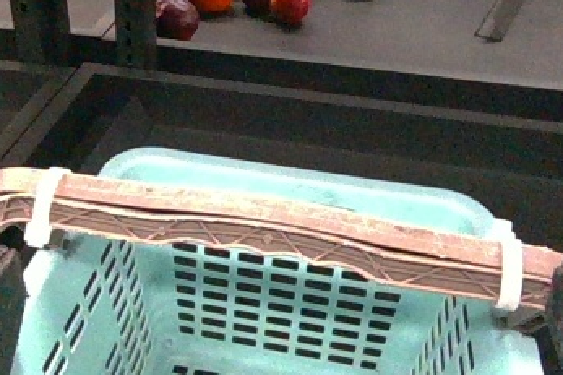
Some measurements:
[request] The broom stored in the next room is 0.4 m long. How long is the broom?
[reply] The broom is 0.4 m long.
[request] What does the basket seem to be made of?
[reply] Plastic
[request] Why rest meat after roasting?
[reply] Resting lets the juices redistribute so the meat stays moist when cut.
[request] Camera-to-basket seen at (273,179) range? Give it in centimeters. Just the number.
[reply] 48.7
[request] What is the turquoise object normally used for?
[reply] Holding or carrying items
[request] Looking at this frame, how far are the fingertips from the spot seen at (273,228)? Give it in centimeters. Just the number.
[reply] 17.3
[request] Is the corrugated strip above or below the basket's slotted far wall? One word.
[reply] Above
